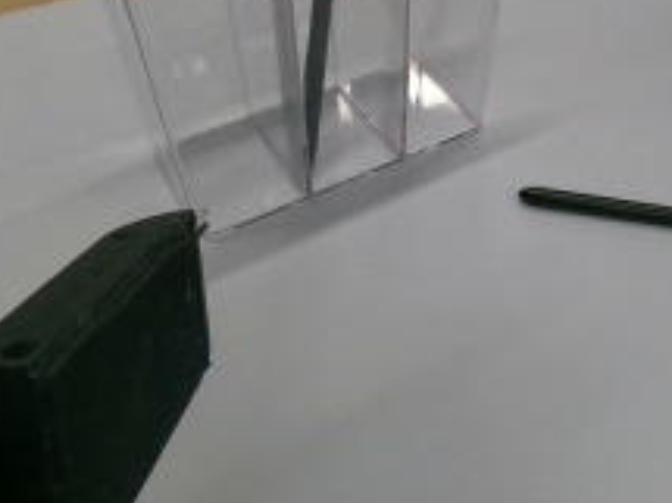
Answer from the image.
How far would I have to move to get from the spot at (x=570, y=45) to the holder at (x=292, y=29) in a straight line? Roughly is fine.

~18 centimetres

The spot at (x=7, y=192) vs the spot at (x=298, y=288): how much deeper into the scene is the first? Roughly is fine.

~4 centimetres

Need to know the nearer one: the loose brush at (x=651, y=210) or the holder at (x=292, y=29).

the holder

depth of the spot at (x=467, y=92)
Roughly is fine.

~26 centimetres

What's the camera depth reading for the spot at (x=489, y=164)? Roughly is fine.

~27 centimetres

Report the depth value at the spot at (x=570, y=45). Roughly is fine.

~32 centimetres

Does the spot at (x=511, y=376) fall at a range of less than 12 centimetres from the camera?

no

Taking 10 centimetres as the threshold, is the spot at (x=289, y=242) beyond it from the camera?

yes

